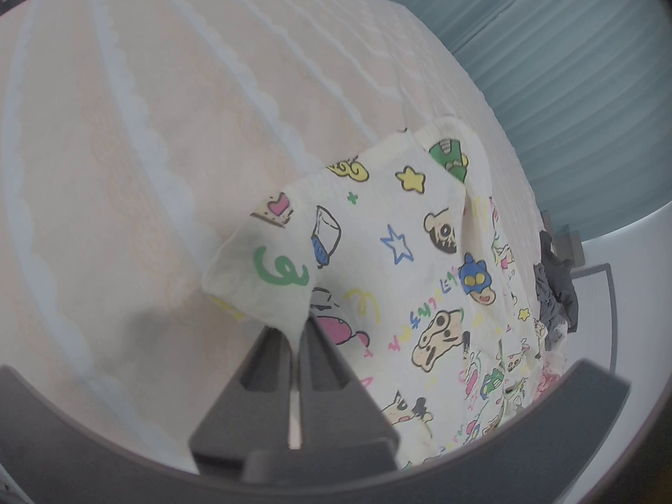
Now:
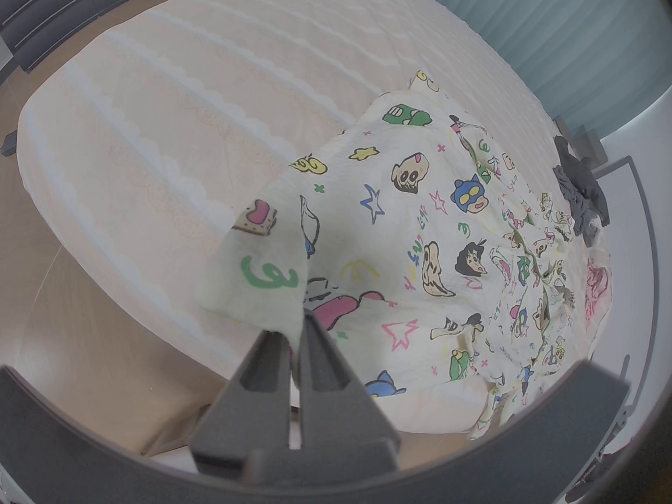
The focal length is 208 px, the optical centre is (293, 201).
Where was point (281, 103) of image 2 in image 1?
[192, 86]
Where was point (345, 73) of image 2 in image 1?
[318, 80]
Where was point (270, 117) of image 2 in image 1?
[162, 100]
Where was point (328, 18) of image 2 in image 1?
[333, 24]
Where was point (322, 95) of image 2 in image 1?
[263, 94]
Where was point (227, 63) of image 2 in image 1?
[164, 26]
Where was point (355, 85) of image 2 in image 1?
[324, 98]
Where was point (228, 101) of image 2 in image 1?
[124, 68]
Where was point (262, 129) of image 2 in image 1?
[137, 115]
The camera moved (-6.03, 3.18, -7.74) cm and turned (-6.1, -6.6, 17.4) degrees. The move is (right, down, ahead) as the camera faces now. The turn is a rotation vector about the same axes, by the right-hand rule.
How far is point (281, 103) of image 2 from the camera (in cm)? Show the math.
In image 1: (192, 86)
Lens distortion: too large to triangulate
Depth: about 19.3 cm
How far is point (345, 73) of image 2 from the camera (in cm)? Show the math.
In image 1: (318, 80)
Lens distortion: too large to triangulate
Depth: about 23.0 cm
